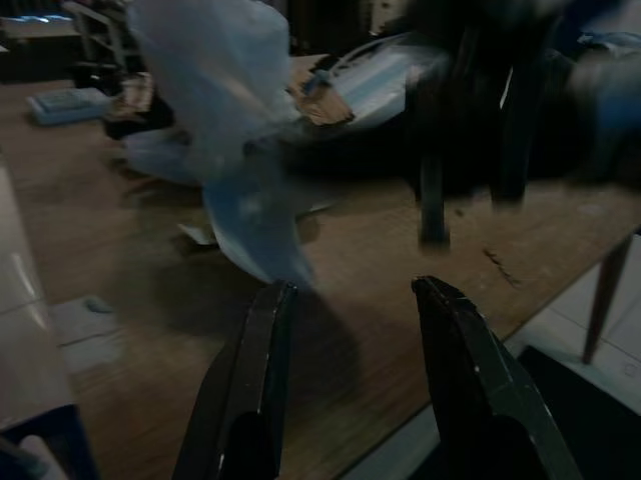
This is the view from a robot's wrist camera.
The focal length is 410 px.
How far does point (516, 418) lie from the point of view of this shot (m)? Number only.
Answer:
0.062
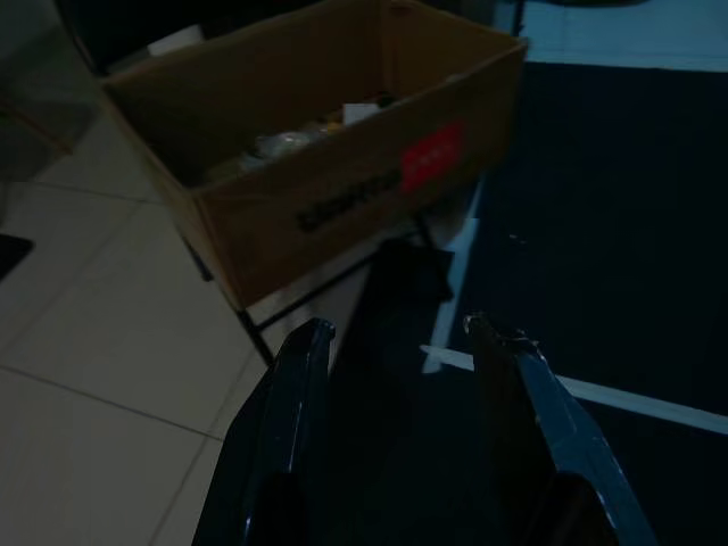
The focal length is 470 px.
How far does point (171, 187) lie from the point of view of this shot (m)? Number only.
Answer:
0.435
